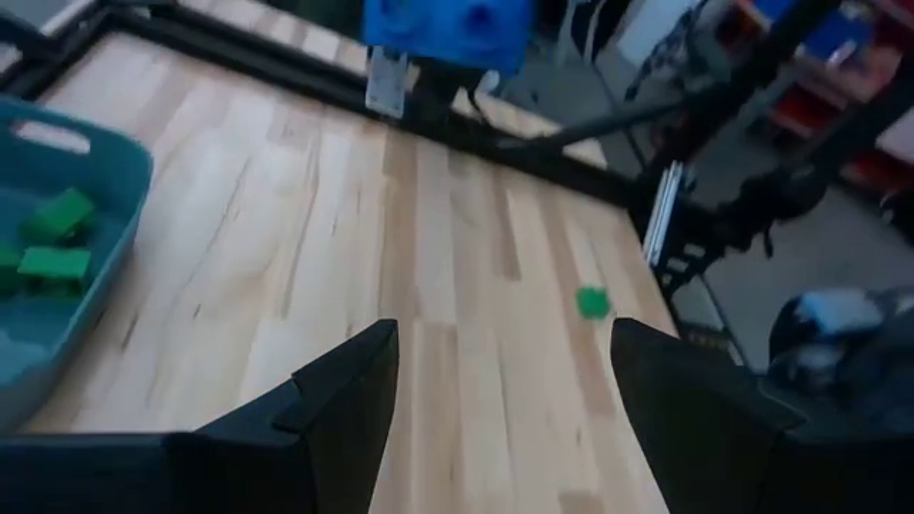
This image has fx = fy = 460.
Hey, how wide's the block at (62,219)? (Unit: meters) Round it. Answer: Somewhere near 0.03 meters.
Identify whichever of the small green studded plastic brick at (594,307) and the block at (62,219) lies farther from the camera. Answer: The small green studded plastic brick is the more distant one.
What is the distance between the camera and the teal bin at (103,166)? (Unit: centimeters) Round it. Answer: Around 34 centimeters.
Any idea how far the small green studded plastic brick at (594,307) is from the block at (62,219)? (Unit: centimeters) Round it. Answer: I'd say 50 centimeters.
